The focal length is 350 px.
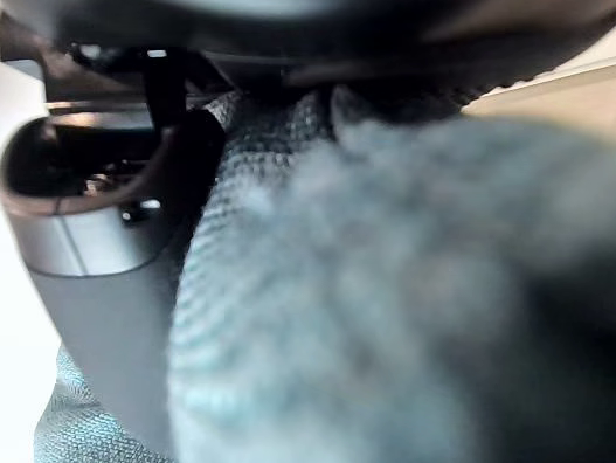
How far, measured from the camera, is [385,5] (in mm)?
46

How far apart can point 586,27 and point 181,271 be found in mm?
84

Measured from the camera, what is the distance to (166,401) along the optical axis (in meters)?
0.06

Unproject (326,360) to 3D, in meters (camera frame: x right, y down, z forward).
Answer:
(0.002, 0.015, 0.041)

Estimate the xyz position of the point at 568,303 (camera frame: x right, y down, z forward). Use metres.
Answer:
(0.028, 0.008, 0.038)

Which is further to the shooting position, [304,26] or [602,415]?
[304,26]

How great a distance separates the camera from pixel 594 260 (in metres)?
0.05

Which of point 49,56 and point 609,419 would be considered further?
point 49,56

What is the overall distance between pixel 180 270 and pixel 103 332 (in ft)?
0.06

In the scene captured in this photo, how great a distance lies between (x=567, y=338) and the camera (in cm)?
3.5

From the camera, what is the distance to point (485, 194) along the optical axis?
4.4 cm

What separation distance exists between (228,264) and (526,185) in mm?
48

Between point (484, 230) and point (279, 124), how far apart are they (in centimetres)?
5.4

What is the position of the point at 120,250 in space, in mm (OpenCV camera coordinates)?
(-27, 3, 50)

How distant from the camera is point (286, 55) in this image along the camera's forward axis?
64 mm

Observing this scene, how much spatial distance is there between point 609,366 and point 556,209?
21 mm

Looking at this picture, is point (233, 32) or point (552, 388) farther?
point (233, 32)

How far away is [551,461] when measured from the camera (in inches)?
1.28

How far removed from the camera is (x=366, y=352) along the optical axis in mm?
40

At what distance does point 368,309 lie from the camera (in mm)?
44
